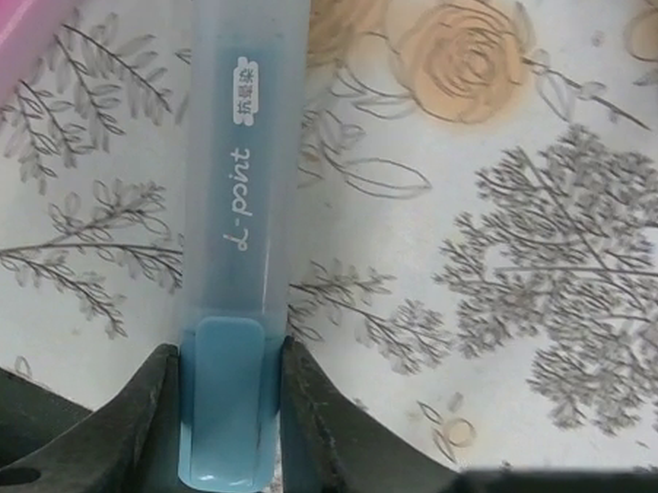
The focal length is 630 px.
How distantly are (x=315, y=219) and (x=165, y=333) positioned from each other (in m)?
0.04

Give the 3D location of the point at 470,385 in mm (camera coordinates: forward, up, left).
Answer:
(163, -35, -35)

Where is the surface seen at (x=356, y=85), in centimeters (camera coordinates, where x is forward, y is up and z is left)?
(14.5, 3.6, -0.5)

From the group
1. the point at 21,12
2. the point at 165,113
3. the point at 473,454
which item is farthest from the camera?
the point at 473,454

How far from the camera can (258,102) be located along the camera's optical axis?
4.92 inches

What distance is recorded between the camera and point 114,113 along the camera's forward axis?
0.14m

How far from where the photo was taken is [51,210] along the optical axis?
140mm

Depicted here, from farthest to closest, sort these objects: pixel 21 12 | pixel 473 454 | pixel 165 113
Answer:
pixel 473 454
pixel 165 113
pixel 21 12

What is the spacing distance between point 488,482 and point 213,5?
0.360ft

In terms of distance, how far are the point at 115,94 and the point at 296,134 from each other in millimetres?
43

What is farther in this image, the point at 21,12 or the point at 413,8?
the point at 413,8

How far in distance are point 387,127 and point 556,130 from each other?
3.9 centimetres

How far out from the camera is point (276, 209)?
0.425 feet

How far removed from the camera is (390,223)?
0.499 feet

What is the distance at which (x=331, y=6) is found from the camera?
142 mm

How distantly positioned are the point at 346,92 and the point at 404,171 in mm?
22

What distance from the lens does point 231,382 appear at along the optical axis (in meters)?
0.13

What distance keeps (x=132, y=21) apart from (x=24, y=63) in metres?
0.03

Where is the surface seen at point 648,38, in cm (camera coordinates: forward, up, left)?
(15.3, 4.6, -6.9)

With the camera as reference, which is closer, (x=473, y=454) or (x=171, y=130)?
(x=171, y=130)

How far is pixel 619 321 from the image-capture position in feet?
0.54

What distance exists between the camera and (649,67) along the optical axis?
15.5cm

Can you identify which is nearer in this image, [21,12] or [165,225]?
[21,12]
